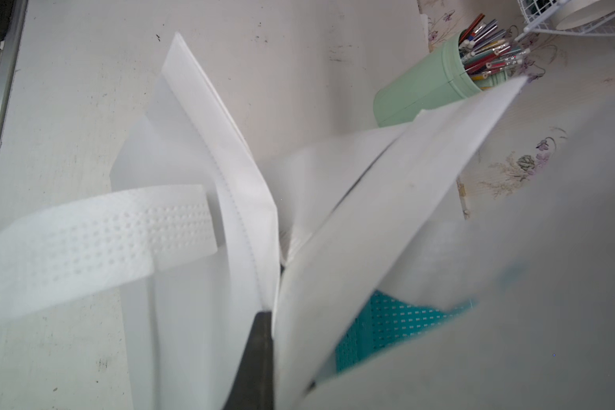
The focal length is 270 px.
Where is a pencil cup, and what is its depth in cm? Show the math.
Pixel: (435, 84)
Edges: (373, 102), (462, 66)
Apparent span = √((462 - 373)² + (102 - 66)²) = 96 px
Real span ≈ 14.7 cm
Depth = focal length × real span / apparent span = 270 × 14.7 / 96 = 41.3 cm
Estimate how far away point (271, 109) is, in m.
0.407
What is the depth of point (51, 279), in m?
0.069
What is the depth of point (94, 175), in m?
0.300
